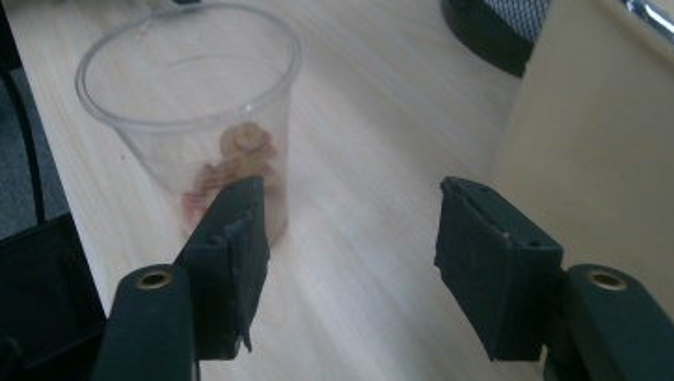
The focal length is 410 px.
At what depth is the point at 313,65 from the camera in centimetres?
27.0

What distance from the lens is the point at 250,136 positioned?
0.450ft

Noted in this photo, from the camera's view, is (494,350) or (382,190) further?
(382,190)

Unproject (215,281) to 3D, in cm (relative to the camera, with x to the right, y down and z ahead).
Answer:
(-2.2, 1.6, 7.1)

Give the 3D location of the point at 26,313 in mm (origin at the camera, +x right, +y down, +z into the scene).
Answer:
(-210, 83, 264)

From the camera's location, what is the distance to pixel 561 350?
7.1cm

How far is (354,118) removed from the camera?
24.4cm

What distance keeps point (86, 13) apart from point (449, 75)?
0.279 meters

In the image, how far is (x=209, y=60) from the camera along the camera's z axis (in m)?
0.162

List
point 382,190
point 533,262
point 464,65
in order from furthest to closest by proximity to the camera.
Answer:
1. point 464,65
2. point 382,190
3. point 533,262

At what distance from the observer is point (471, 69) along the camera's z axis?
10.64 inches

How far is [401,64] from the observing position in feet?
0.893

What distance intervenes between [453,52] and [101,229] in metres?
0.244

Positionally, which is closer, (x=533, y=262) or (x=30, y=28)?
(x=533, y=262)

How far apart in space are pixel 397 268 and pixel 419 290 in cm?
1.4

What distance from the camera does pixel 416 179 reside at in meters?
0.220

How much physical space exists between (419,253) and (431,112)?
0.095 m
